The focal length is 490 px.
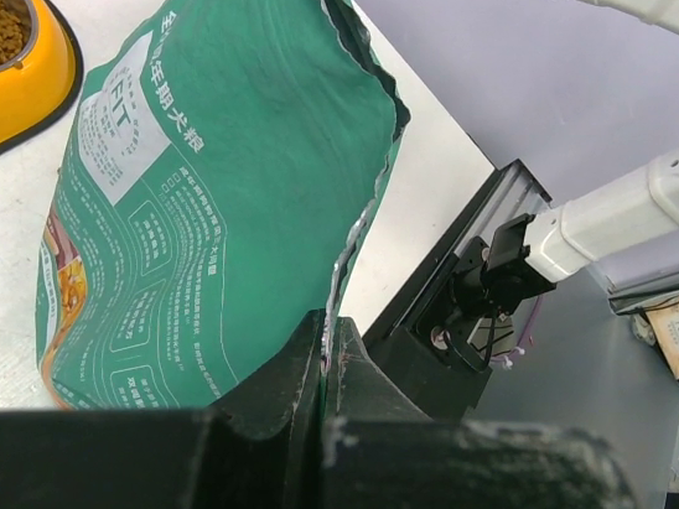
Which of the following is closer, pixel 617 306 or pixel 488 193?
pixel 488 193

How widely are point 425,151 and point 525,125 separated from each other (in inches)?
7.32

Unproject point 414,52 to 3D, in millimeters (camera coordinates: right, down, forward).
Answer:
(122, -328, 796)

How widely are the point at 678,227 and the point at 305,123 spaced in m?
0.394

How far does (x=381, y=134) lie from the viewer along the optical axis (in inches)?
5.49

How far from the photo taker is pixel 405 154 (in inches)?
27.14

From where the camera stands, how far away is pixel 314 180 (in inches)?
5.97

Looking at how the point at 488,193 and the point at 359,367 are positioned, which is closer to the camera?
the point at 359,367

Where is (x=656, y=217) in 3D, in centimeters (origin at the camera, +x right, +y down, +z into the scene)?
(27.3, -3.2, 41.3)

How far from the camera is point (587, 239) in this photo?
0.464m

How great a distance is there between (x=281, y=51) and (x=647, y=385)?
87.5 centimetres

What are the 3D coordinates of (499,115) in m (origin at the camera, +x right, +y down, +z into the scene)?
(0.258, -0.222, 0.781)

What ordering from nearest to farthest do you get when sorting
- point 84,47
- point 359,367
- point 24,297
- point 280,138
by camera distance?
point 359,367 → point 280,138 → point 24,297 → point 84,47

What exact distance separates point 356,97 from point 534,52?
2.180 feet

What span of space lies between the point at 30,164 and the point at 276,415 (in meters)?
0.463

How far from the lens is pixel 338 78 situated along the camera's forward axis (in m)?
0.146

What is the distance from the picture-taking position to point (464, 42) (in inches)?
29.27

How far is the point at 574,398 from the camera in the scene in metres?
0.691

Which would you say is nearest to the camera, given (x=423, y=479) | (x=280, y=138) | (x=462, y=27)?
(x=423, y=479)

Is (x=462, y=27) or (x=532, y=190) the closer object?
(x=462, y=27)

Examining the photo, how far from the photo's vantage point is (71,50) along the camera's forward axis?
0.488 metres

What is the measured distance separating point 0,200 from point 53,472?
473mm

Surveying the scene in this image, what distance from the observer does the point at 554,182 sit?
80.0cm
